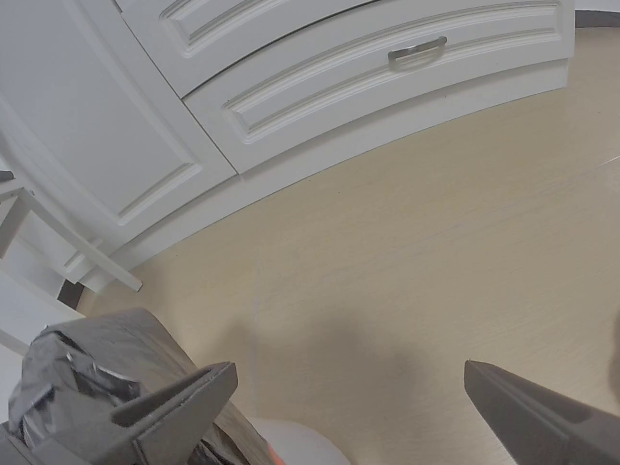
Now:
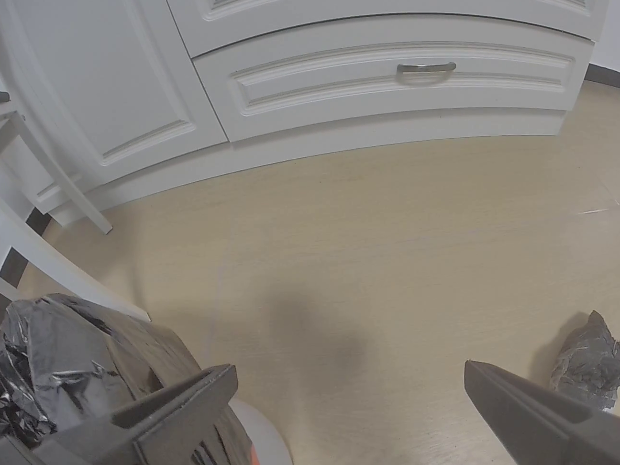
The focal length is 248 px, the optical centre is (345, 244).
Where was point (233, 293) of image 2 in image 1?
[272, 326]
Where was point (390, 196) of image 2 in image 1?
[415, 189]
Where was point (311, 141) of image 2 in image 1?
[320, 154]
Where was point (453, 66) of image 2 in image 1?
[444, 39]
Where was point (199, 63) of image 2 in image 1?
[190, 101]
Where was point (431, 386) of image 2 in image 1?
hidden
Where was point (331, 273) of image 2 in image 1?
[372, 283]
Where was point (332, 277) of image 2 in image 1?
[374, 287]
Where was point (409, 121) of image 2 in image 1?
[415, 108]
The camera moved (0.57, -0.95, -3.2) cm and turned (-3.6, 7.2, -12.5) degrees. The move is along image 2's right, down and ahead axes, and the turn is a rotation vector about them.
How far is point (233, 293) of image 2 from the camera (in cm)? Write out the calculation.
Same point in image 1: (272, 326)
Lens distortion: too large to triangulate
Estimated depth ~ 35.7 cm
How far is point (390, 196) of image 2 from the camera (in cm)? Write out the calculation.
Same point in image 1: (415, 189)
Lens distortion: small
With the camera's turn undone = (415, 189) rotated by (3.6, -7.2, 12.5) degrees = (395, 187)
Parallax in y = 187 - 196 = -9 px, too small to triangulate
Estimated depth ~ 43.1 cm
